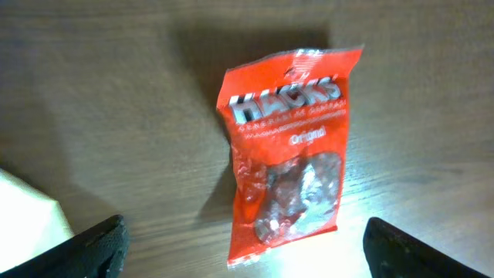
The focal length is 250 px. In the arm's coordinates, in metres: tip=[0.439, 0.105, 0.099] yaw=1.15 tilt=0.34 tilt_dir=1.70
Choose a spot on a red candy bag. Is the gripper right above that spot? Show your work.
Red candy bag: pixel (283, 105)
Going straight down, the gripper lands at: (205, 149)
Error right in the picture ≈ 0.049 m
Error up in the picture ≈ 0.036 m
Picture right, in the arm's axes = (cos(yaw), sin(yaw)) = (cos(1.15), sin(1.15)) = (0.408, 0.913)
Picture up, in the arm's axes = (-sin(yaw), cos(yaw)) = (-0.913, 0.408)
Move = error right × picture right + error up × picture up = 0.049 × (0.408, 0.913) + 0.036 × (-0.913, 0.408) = (-0.013, 0.059) m
Goal = tip + move = (0.439, 0.105) + (-0.013, 0.059) = (0.426, 0.164) m
Length of the move = √((-0.013)² + 0.059²) = 0.060 m
Lined up (within 0.02 m)? 0.060 ≥ 0.02, so no
